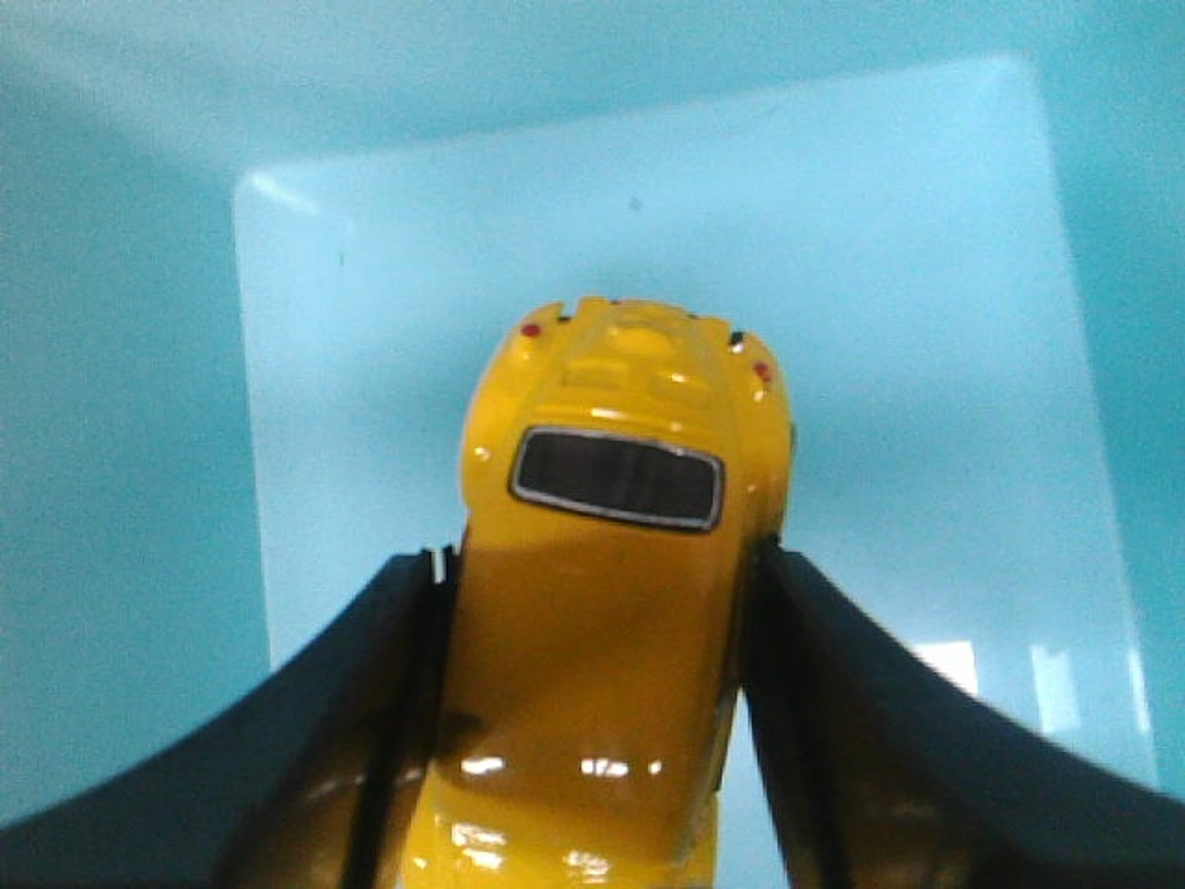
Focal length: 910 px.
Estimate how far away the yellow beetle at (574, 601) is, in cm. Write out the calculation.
Physical span ≈ 3.4 cm
Edge pixels: (459, 584), (737, 625)
Span in the image = sqrt((737 - 459)^2 + (625 - 584)^2) = 281 px
Depth = focal length * physical span / span in the image = 910 * 3.4 / 281 = 11.0 cm
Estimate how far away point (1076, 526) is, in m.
0.22
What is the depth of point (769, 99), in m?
0.24
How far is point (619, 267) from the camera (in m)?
0.24
